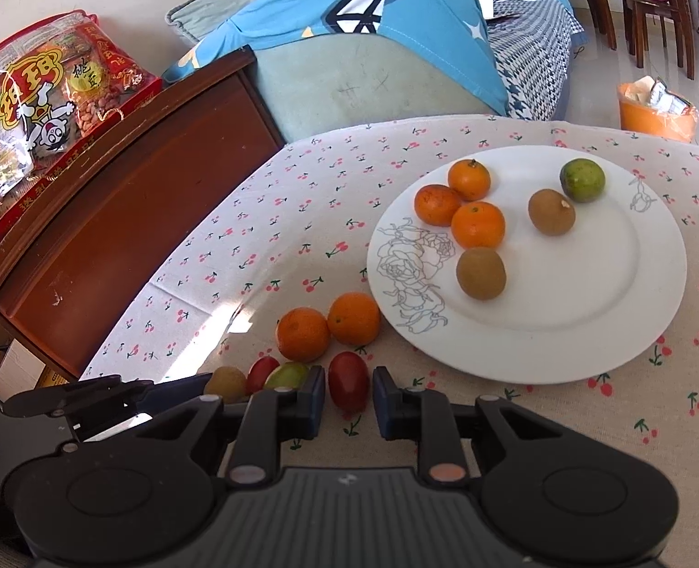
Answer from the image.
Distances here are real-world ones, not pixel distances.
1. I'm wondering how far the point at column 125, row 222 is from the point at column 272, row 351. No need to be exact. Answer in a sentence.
A string stretched from the point at column 272, row 351 to the point at column 125, row 222 would measure 10 in.
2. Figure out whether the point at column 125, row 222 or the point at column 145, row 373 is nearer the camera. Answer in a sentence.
Between the point at column 145, row 373 and the point at column 125, row 222, the one that comes first in depth is the point at column 145, row 373.
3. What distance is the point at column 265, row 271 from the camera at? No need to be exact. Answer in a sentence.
Looking through the camera, the point at column 265, row 271 is about 11 in away.
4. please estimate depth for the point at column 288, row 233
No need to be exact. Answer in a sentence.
Along the camera's viewing axis, the point at column 288, row 233 is 12 in out.
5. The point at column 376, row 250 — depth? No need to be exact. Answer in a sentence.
The depth of the point at column 376, row 250 is 9 in.
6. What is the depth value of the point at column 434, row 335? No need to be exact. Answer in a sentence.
The estimated depth of the point at column 434, row 335 from the camera is 6 in.
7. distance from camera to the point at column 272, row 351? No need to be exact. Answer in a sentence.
The z-distance from the camera to the point at column 272, row 351 is 8 in.
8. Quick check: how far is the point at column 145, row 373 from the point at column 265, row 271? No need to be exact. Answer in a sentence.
Going straight from the point at column 145, row 373 to the point at column 265, row 271 covers 5 in.
